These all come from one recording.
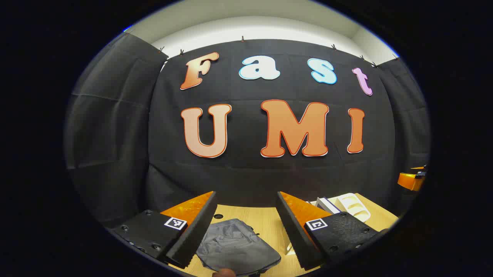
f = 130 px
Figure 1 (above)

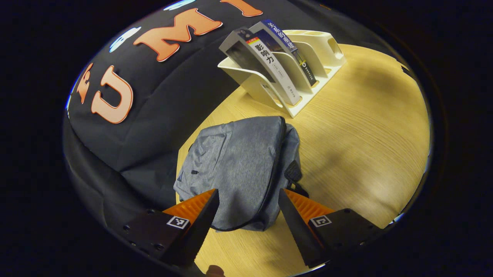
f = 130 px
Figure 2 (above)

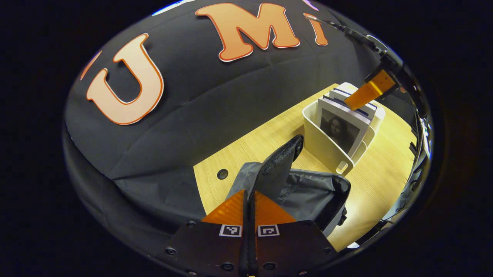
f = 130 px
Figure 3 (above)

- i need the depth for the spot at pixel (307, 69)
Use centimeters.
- The camera is 48.5 centimetres from the spot at pixel (307, 69).
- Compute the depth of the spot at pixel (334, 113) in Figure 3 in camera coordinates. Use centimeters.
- I'd estimate 27.0 centimetres.
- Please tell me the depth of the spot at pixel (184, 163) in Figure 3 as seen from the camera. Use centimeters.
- It's roughly 58.0 centimetres from the lens.
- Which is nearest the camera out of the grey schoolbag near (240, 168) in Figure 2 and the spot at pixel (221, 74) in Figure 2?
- The grey schoolbag near (240, 168) in Figure 2 is the nearer one.
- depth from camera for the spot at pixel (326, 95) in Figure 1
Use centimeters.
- Looks like 51.8 centimetres.
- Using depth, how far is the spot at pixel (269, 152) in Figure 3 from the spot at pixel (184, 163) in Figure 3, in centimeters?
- Roughly 43.8 centimetres.
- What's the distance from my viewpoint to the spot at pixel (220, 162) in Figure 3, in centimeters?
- 60.3 centimetres or so.
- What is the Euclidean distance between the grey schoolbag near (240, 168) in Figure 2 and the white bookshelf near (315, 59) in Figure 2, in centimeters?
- Straight line: 34.9 centimetres.
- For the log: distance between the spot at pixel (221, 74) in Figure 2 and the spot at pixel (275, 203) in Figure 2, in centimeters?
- Looks like 65.1 centimetres.
